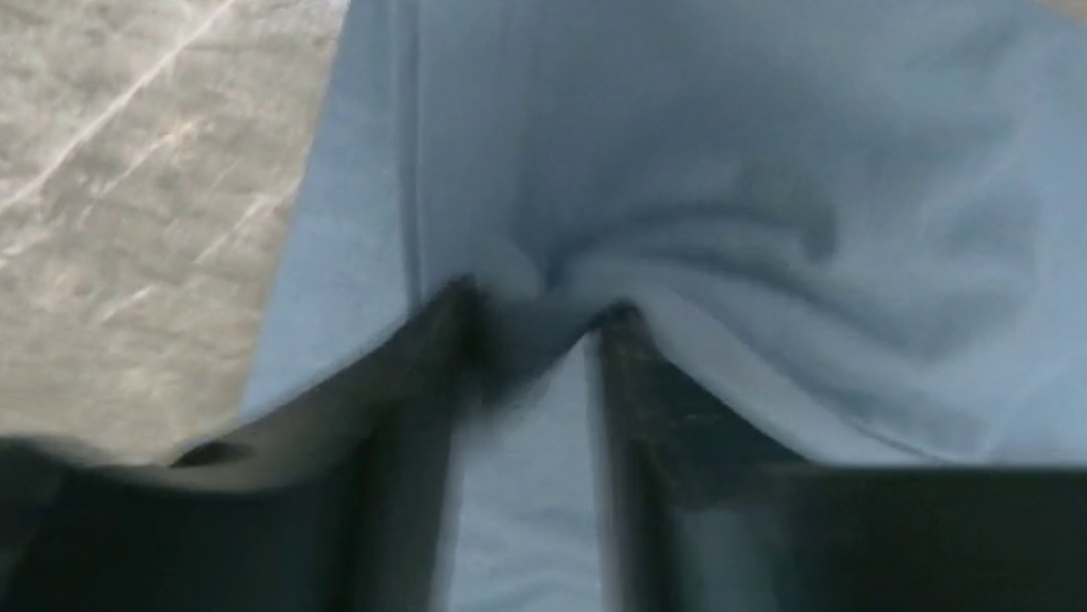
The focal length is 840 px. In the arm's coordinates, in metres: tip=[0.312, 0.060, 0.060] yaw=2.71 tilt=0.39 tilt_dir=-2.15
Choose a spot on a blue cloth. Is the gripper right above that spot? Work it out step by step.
Blue cloth: at (916, 219)
Going straight down, the gripper lands at: (527, 184)
Gap right in the image ≈ 0.091 m
Gap up in the image ≈ -0.010 m
Image right, in the arm's axes = (cos(yaw), sin(yaw)) = (cos(2.71), sin(2.71)) = (-0.908, 0.418)
Image up, in the arm's axes = (-sin(yaw), cos(yaw)) = (-0.418, -0.908)
Move = gap right · image right + gap up · image up = 0.091 · (-0.908, 0.418) + (-0.010) · (-0.418, -0.908) = (-0.078, 0.047) m
New position = tip + move = (0.312, 0.060) + (-0.078, 0.047) = (0.234, 0.107) m
Distance to move = √((-0.078)² + 0.047²) = 0.091 m
Lined up (within 0.02 m)? 0.091 ≥ 0.02, so no
